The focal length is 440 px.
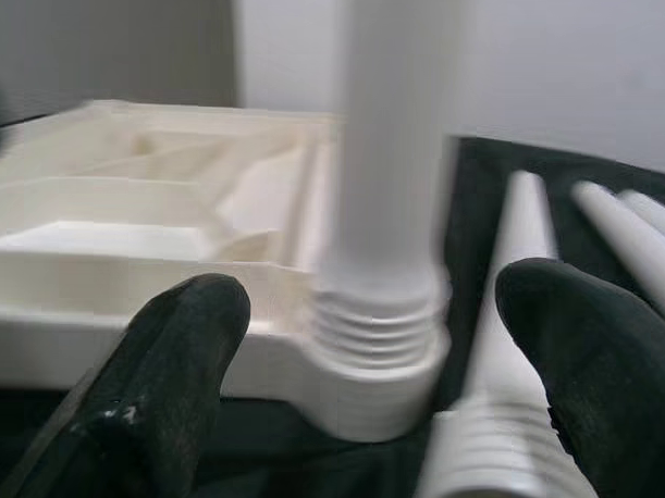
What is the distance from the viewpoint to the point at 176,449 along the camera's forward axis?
6.5cm

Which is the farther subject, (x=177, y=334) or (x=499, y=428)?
(x=499, y=428)

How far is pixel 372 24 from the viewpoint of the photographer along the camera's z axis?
0.365 feet

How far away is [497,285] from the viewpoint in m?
0.103

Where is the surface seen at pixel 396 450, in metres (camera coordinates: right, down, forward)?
(0.022, 0.070, 0.154)

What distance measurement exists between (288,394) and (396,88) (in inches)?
4.46

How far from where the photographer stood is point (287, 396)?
16.6 centimetres

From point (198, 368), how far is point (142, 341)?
0.41 inches

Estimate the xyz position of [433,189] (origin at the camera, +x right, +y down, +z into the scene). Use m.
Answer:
(0.032, -0.019, 0.137)

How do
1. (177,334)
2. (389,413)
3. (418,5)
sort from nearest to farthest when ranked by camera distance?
(177,334) < (418,5) < (389,413)

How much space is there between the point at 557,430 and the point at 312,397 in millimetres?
88

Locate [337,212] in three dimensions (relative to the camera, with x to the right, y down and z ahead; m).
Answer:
(0.002, -0.011, 0.138)

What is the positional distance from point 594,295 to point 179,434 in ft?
0.228

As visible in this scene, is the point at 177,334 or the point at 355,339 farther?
the point at 355,339

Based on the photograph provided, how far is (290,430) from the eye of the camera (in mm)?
158

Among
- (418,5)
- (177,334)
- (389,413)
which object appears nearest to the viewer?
(177,334)

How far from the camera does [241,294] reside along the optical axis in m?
0.099

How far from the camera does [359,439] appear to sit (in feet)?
0.506

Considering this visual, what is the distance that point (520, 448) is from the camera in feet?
0.336

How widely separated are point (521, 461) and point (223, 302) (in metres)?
0.075

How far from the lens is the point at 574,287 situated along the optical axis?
0.077 metres

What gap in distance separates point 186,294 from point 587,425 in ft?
0.233
